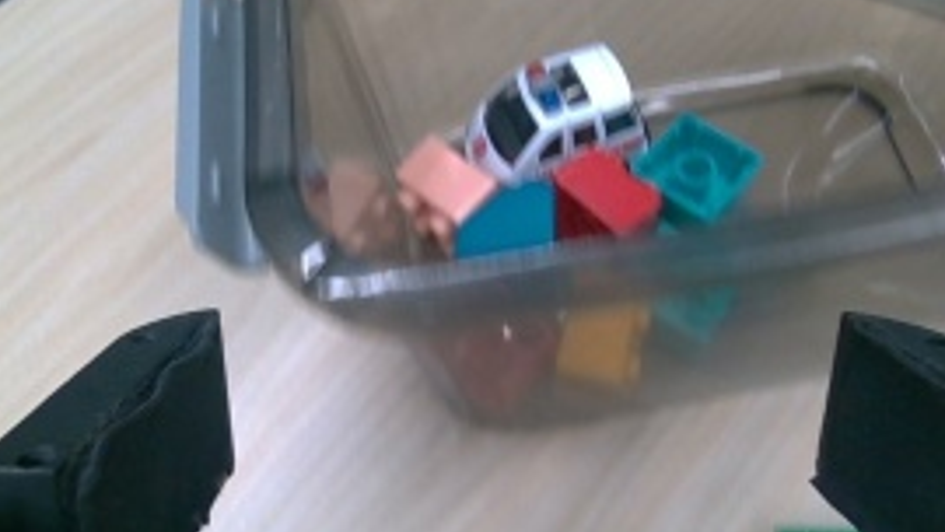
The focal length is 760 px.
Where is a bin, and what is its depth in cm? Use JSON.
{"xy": [295, 106], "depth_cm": 15.6}
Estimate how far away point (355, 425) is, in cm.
25.7
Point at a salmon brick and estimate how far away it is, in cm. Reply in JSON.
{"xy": [442, 183], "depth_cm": 25.4}
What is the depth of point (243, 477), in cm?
25.4
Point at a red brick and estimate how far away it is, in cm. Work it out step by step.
Location: (610, 201)
Endpoints: (559, 195), (660, 189)
Span in pixels = √((660 − 559)² + (195 − 189)²) = 101 px
Real span ≈ 3.3 cm
Depth = focal length × real span ÷ span in pixels = 760 × 3.3 ÷ 101 = 24.8 cm
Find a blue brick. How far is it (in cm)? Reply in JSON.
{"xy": [512, 218], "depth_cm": 24.5}
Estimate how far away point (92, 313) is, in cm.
28.9
